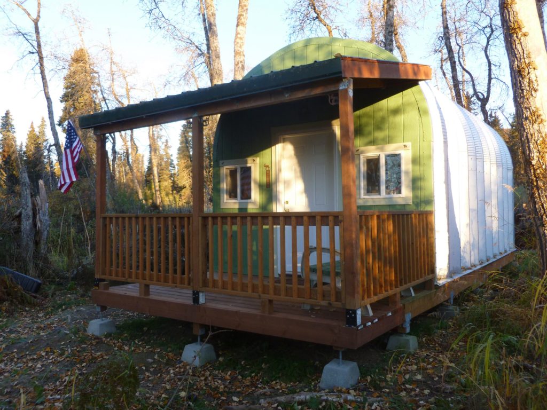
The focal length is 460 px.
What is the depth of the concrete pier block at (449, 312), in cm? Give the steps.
Edge pixels: (438, 310), (458, 310)
True size ≈ 27.5 cm
Size in pixels = 458 - 438 = 20 px
Distance = focal length · true size / size in pixels = 460 · 27.5 / 20 = 632.5 cm
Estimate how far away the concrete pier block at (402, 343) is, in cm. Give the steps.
Edge pixels: (387, 342), (418, 343)
True size ≈ 33.7 cm
Size in pixels = √((418 - 387)² + (343 - 342)²) = 31 px
Distance = focal length · true size / size in pixels = 460 · 33.7 / 31 = 500.1 cm
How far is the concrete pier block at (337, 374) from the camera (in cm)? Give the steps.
Edge pixels: (321, 374), (360, 374)
True size ≈ 34.8 cm
Size in pixels = 360 - 321 = 39 px
Distance = focal length · true size / size in pixels = 460 · 34.8 / 39 = 410.5 cm
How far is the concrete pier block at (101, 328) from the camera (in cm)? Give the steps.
Edge pixels: (87, 329), (115, 325)
True size ≈ 39.0 cm
Size in pixels = √((115 - 87)² + (329 - 325)²) = 28 px
Distance = focal length · true size / size in pixels = 460 · 39.0 / 28 = 640.7 cm
